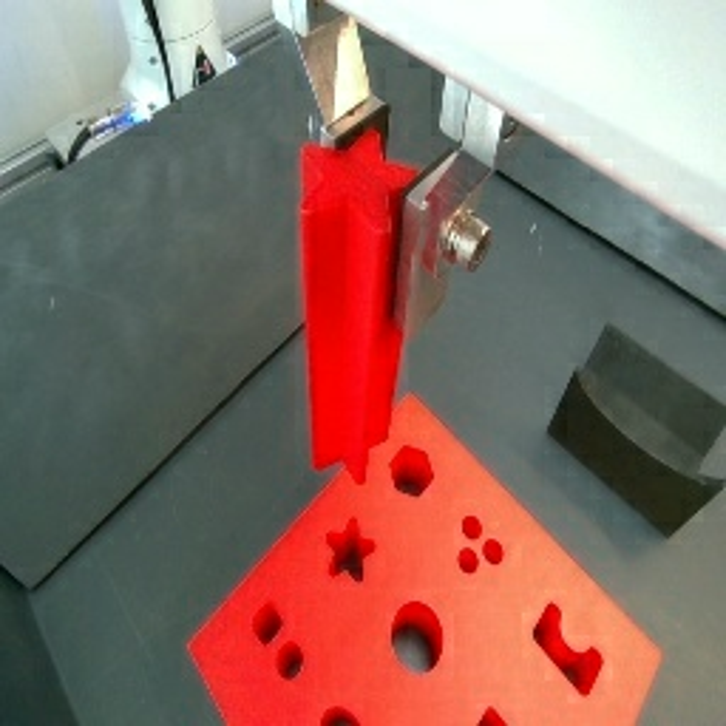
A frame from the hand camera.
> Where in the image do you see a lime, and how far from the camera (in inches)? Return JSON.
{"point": null, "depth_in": null}
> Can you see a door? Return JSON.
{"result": false}
